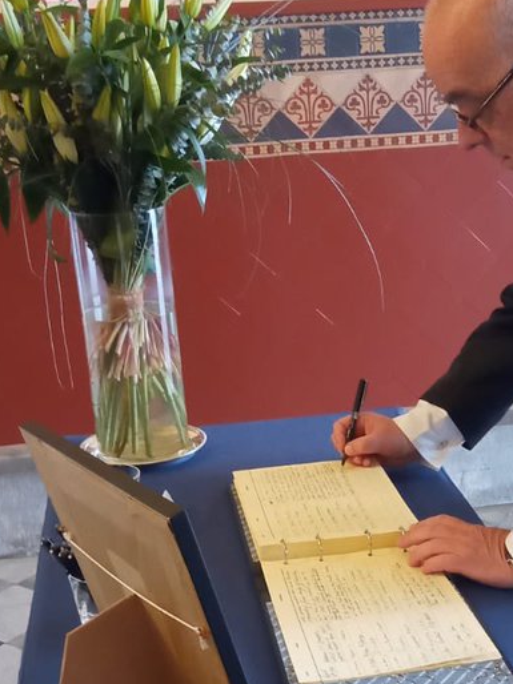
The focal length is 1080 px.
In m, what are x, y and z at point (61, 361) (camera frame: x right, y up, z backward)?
(-0.56, -0.06, -3.18)

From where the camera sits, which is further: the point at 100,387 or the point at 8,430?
the point at 8,430

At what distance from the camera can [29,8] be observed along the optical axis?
1.62 meters

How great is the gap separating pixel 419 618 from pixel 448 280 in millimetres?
2144

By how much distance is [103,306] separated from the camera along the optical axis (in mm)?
1672

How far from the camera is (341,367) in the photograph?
10.7 ft

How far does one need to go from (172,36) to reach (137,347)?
447mm

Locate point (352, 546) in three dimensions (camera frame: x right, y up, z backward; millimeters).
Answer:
(125, -268, -1385)

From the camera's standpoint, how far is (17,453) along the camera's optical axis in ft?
10.6

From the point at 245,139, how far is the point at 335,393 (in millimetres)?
792

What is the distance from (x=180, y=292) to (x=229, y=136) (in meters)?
0.47

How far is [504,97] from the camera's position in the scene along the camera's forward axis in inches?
52.4

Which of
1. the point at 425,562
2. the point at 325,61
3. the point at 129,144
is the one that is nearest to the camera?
the point at 425,562

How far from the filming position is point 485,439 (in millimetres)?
3386

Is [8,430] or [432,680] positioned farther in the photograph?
[8,430]

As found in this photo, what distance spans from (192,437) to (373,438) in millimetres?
333

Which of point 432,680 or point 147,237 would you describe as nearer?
point 432,680

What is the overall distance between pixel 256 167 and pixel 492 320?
1.46 meters

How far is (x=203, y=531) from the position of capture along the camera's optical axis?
4.85 feet

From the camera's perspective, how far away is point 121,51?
152 centimetres

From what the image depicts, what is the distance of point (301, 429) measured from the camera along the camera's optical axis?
1.91 metres

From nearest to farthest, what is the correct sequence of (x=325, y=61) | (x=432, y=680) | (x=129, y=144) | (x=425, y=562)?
1. (x=432, y=680)
2. (x=425, y=562)
3. (x=129, y=144)
4. (x=325, y=61)

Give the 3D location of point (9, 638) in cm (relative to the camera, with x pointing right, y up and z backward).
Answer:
(-65, -78, -279)
